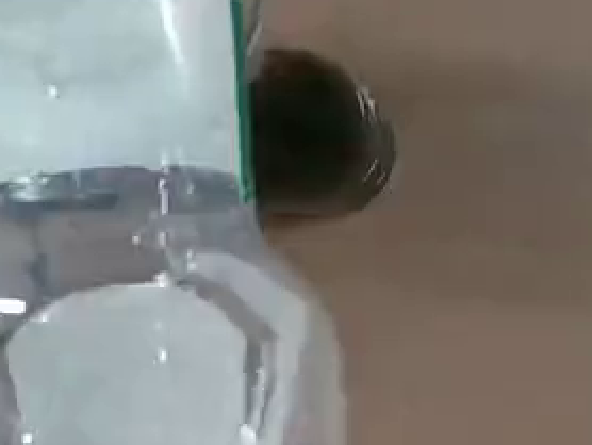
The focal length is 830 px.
The distance from the camera to the point at x=201, y=441 is 3.9 in.
Between the point at x=148, y=282 and the point at x=463, y=403, the nearer to the camera turns out to be the point at x=148, y=282.
Weighing the point at x=277, y=335 against the point at x=356, y=154 for camera distance, the nearer is the point at x=277, y=335.
Of the point at x=565, y=205 and the point at x=282, y=409, the one nearer the lens is the point at x=282, y=409.
